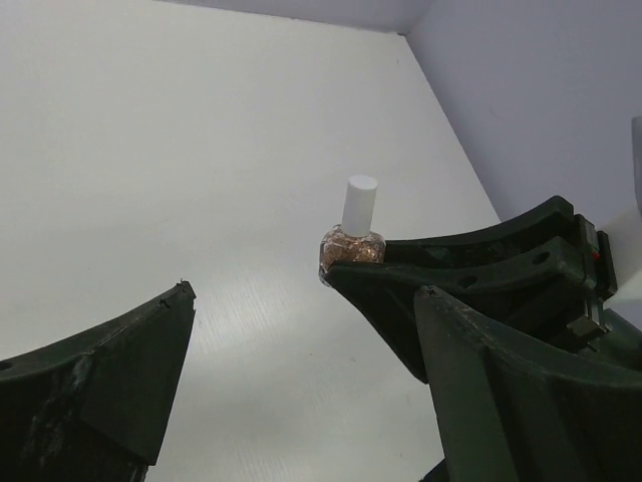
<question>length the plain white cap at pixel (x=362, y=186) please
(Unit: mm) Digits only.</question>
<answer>33</answer>
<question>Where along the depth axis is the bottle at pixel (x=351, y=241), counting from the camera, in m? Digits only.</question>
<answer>0.21</answer>
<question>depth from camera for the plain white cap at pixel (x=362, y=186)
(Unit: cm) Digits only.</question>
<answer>20</answer>
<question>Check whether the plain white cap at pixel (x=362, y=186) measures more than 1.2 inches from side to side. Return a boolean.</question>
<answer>false</answer>
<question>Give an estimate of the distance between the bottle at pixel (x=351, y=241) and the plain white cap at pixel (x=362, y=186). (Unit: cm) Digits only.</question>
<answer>3</answer>
